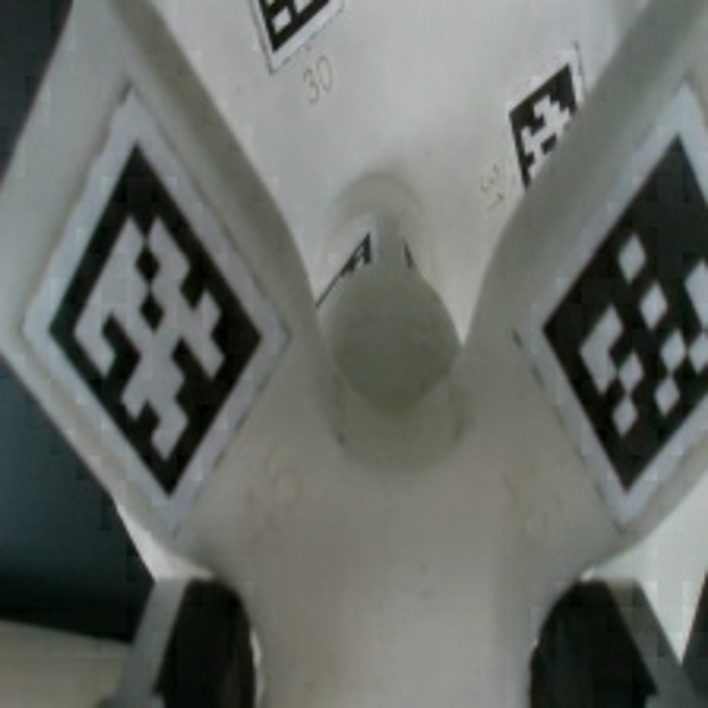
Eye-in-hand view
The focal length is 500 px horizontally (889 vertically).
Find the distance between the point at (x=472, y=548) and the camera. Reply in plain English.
About 0.068 m.
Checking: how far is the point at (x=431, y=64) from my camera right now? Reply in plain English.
0.168 m from the camera.
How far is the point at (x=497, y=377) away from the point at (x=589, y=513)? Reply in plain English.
I get 0.017 m.
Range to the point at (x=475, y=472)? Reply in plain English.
0.065 m.
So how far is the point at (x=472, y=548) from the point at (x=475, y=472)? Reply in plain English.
It comes to 0.007 m.
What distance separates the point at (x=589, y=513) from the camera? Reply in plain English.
Maybe 0.066 m.
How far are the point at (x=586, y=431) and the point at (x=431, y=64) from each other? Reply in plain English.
That's roughly 0.121 m.
